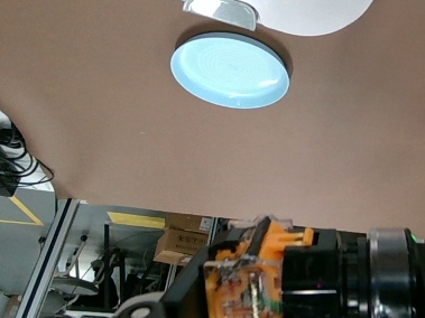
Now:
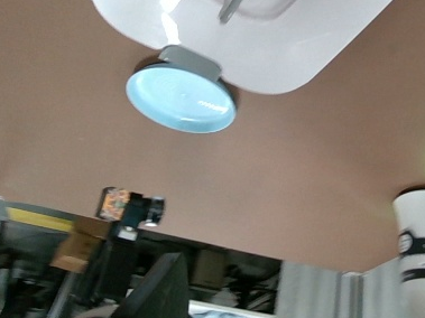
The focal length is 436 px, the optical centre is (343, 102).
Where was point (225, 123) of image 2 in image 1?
[282, 92]
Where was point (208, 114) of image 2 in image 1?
[261, 86]
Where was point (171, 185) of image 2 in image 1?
[242, 169]
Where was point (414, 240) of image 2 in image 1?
out of view
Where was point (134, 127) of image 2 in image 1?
[190, 112]
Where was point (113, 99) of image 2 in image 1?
[163, 84]
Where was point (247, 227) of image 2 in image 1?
[324, 204]
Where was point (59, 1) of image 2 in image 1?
out of view
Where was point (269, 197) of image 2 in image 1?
[342, 169]
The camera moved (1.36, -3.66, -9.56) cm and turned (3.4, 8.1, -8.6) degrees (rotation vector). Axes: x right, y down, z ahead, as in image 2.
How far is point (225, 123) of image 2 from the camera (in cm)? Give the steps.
Same point in image 1: (282, 92)
Lens distortion: small
Corrected for the turn = (282, 92) rotated by (-3.4, -8.1, 8.6) degrees = (218, 104)
Shift in y = 104 - 123 = -19 px
Pixels from centre = 104 - 102 = 2 px
Depth = (focal length × move down - pixels from centre × move ahead) / shift = (436 × (-3.66) - 2 × (-9.56)) / (-19) = (-1595.76 - (-19.12)) / (-19) = -1576.64 / (-19) = 83.0 cm
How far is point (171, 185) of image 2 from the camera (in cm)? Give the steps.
Same point in image 1: (242, 169)
Lens distortion: small
Corrected for the turn = (242, 169) rotated by (-3.4, -8.1, 8.6) degrees = (162, 178)
Shift in x = 162 - 171 = -9 px, too small to triangulate
Depth ≈ 108.8 cm
